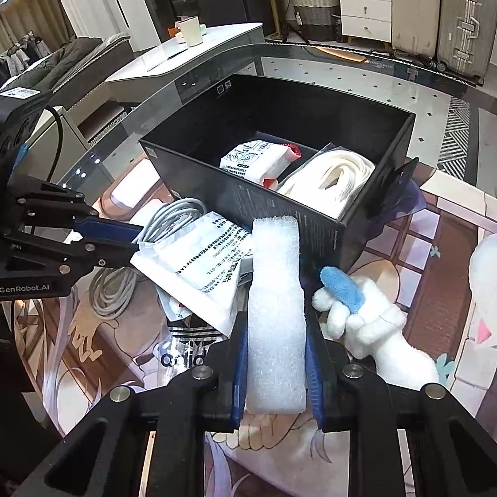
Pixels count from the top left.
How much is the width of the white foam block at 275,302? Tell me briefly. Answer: Maybe 2.3 centimetres.
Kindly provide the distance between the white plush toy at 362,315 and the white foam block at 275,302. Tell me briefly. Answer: Just about 5.5 centimetres.
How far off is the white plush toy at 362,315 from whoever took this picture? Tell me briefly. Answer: That's 13.9 centimetres.
